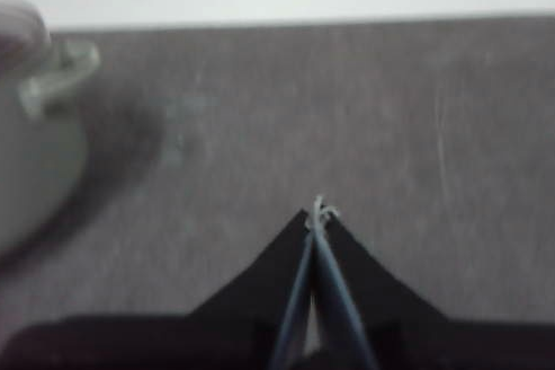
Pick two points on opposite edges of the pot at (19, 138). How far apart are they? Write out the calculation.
Real span ~ 17.4 cm
Opposite edges: (25, 5), (25, 237)
Apparent span = 237 - 5 = 232 px
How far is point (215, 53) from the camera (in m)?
0.663
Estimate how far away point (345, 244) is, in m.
0.108
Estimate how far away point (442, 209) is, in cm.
38.8
